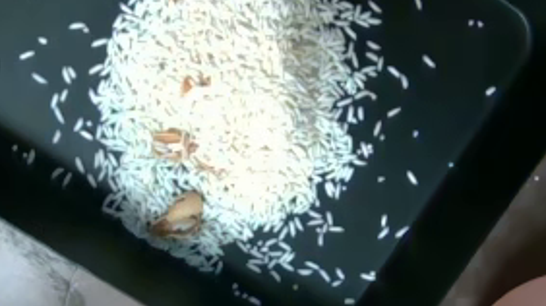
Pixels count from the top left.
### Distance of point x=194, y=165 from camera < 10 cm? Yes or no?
No.

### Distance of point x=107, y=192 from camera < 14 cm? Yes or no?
No.

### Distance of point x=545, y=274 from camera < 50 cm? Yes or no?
Yes.

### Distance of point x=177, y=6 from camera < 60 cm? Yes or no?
Yes.

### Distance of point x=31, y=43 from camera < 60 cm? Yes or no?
Yes.

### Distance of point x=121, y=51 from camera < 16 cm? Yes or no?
No.

